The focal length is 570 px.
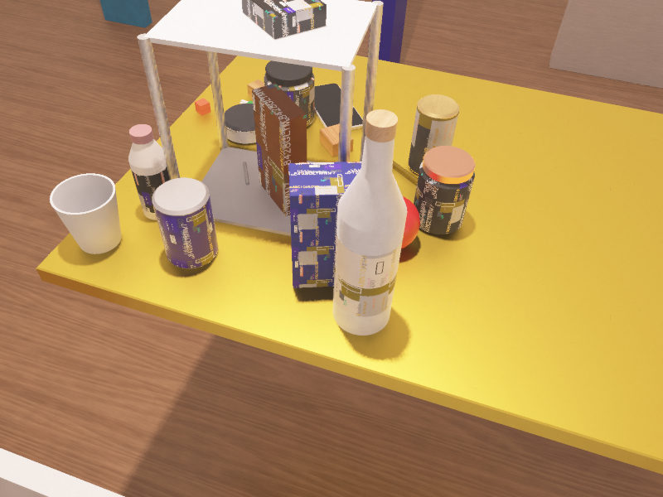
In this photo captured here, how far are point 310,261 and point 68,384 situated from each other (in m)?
1.298

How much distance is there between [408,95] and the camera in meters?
1.132

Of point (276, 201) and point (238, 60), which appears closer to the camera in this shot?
point (276, 201)

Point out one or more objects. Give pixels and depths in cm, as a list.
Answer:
- can [186,222]: 73.3 cm
- cube [202,107]: 105.3 cm
- cup [94,224]: 76.6 cm
- box [278,141]: 78.5 cm

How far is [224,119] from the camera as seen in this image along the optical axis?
94.7 cm

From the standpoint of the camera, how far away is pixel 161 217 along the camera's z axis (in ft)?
2.409

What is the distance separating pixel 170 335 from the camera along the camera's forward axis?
6.070 ft

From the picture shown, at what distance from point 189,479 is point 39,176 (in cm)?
150.2

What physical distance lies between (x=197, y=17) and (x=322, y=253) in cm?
33.3

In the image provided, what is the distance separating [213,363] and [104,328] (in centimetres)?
39.4

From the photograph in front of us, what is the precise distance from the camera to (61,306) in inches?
75.53

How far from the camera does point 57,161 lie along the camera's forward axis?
245.1 centimetres

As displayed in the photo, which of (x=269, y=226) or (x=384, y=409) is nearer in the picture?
(x=269, y=226)

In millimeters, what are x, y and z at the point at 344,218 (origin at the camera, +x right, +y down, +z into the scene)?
(14, -32, 607)

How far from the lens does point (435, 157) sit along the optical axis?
806 millimetres

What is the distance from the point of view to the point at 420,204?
32.91 inches

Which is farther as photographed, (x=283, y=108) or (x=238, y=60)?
(x=238, y=60)

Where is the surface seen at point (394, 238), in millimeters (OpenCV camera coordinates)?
(67, -11, 614)
